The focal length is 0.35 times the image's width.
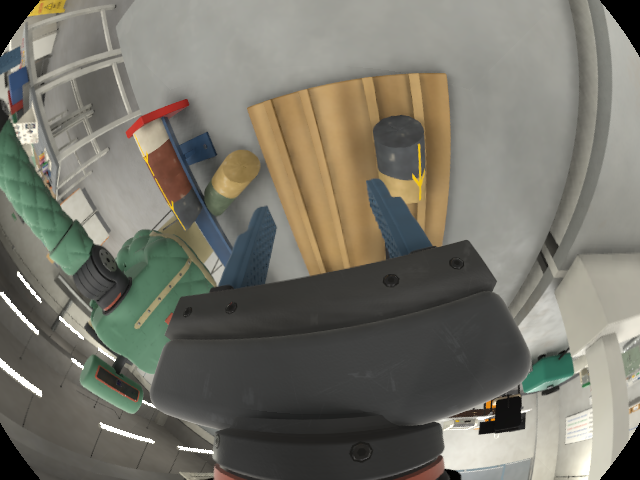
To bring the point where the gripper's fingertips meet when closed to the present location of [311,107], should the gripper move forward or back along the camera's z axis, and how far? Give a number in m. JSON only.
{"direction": "forward", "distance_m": 0.050}

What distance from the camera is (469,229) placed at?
25.0 centimetres

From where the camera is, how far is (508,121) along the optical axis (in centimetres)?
14.8

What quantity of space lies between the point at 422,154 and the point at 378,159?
4.1cm

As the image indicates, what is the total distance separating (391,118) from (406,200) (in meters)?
0.08

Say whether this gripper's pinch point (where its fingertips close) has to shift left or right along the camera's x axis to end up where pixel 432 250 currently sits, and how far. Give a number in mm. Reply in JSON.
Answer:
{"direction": "right", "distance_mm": 36}

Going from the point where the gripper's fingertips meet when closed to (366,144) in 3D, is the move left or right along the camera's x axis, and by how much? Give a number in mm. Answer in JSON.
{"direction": "right", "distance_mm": 50}

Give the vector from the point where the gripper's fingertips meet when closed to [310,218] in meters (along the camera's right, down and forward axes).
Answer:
(-0.013, -0.006, 0.158)

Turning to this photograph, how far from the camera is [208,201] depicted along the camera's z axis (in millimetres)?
294

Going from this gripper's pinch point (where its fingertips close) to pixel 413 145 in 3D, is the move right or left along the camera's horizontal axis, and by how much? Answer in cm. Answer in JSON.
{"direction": "right", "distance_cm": 7.9}

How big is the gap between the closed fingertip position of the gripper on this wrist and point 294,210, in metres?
0.16

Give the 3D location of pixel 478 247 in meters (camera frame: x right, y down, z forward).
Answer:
(0.227, 0.011, 0.262)

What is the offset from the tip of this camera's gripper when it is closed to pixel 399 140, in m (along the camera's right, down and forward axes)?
(0.069, -0.061, 0.018)

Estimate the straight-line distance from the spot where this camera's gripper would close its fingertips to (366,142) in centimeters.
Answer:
11.3

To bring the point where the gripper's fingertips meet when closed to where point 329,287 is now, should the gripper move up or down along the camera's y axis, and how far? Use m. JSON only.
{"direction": "down", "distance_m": 0.038}

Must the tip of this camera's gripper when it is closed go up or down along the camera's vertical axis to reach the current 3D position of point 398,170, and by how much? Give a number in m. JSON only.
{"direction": "up", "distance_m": 0.036}

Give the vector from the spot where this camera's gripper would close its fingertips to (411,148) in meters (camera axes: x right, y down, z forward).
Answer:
(0.077, -0.052, 0.013)

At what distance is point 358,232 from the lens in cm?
30.0

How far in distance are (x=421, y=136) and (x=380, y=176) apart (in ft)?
0.18

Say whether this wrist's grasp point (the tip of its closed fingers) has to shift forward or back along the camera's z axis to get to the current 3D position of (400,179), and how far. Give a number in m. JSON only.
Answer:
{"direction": "forward", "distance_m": 0.033}
